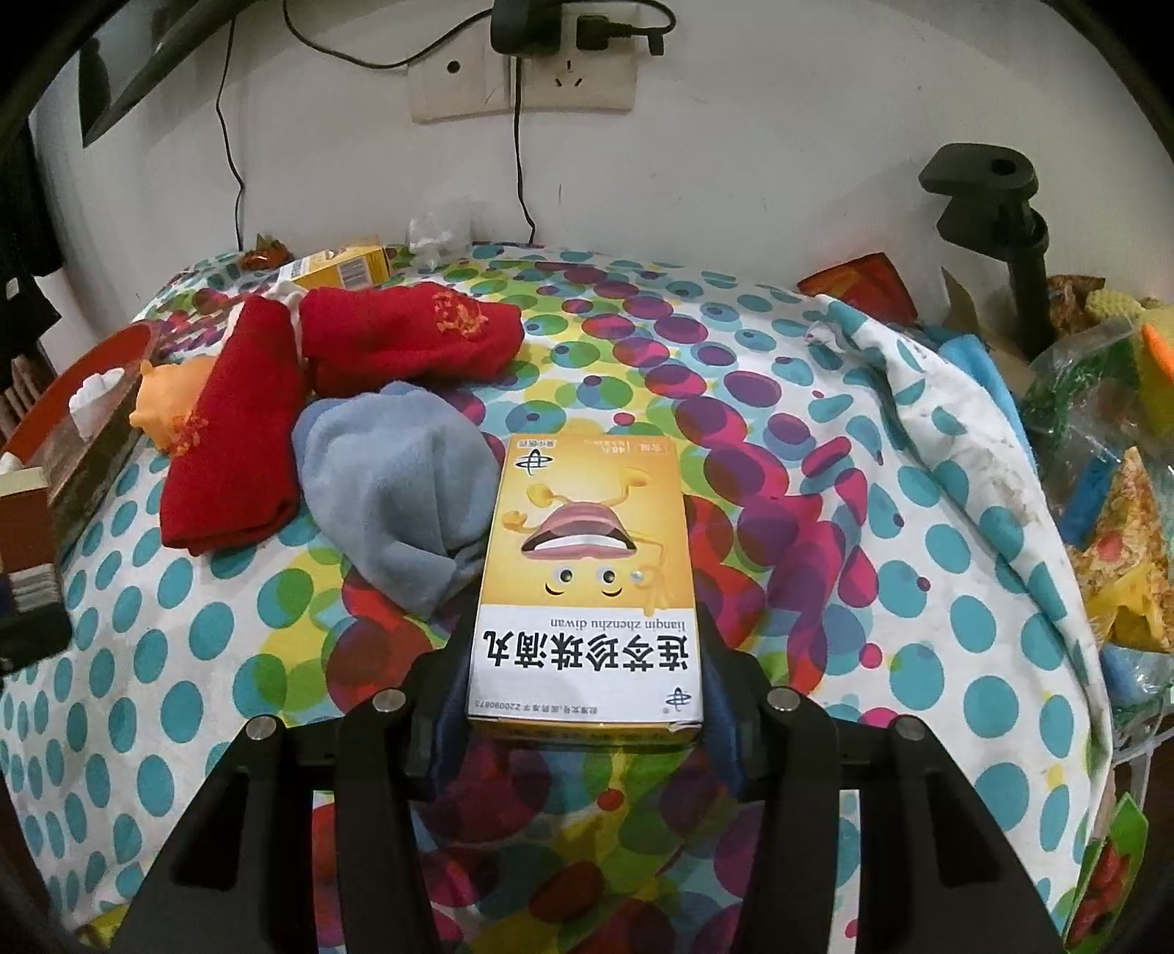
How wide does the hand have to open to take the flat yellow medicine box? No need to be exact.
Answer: 2 inches
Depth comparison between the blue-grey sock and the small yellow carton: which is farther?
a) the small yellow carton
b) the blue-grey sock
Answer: a) the small yellow carton
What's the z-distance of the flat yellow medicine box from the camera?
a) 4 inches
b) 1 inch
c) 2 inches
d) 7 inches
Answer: a) 4 inches
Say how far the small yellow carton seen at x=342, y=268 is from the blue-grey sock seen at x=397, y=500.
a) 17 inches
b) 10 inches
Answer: b) 10 inches
